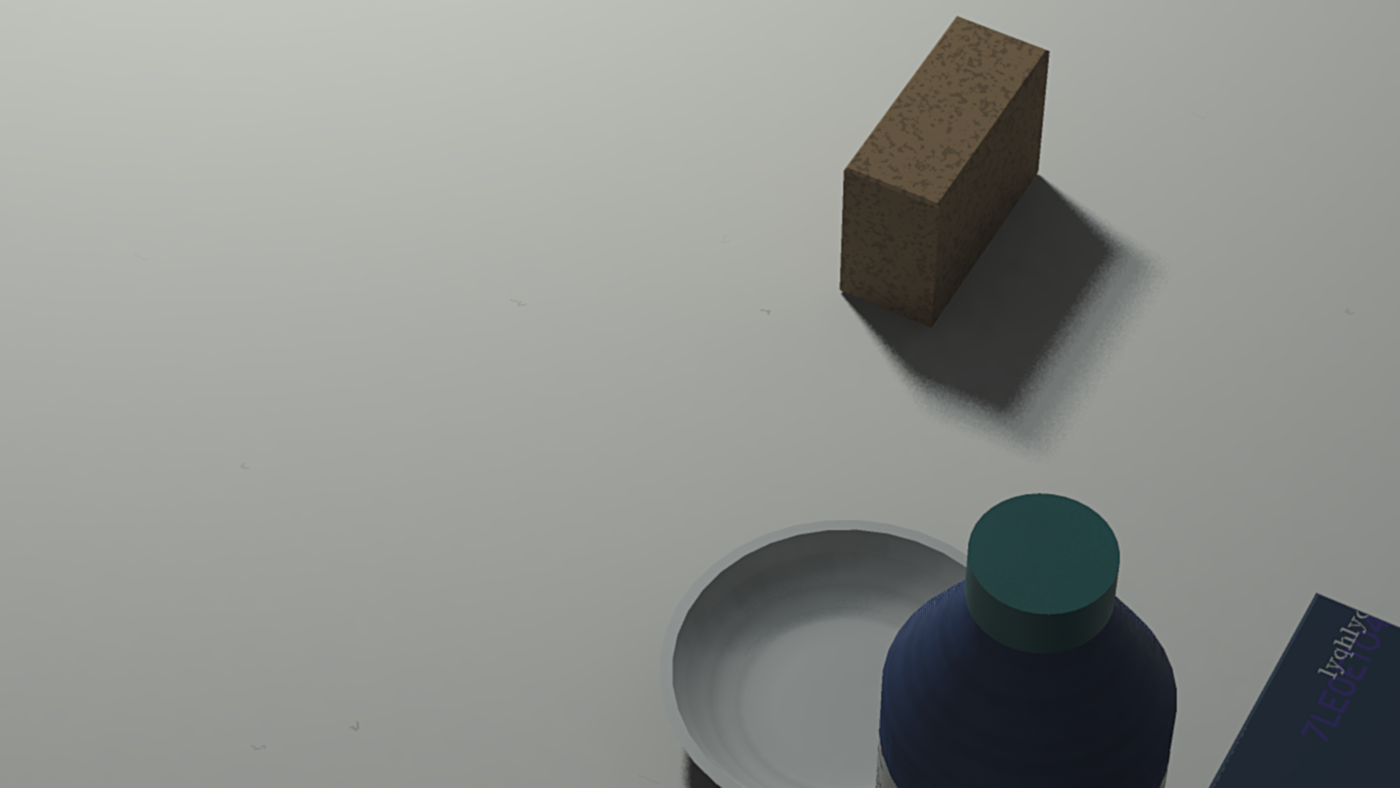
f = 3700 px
the depth at the surface at (263,346)?
A) 96.7 centimetres B) 169.4 centimetres C) 55.2 centimetres
A) 96.7 centimetres
Say the depth of the bowl at (796,651).
A) 89.8 centimetres B) 160.9 centimetres
A) 89.8 centimetres
The surface at (907,757) vs the box at (942,170), which is nearer the lens?
A) the surface at (907,757) B) the box at (942,170)
A) the surface at (907,757)
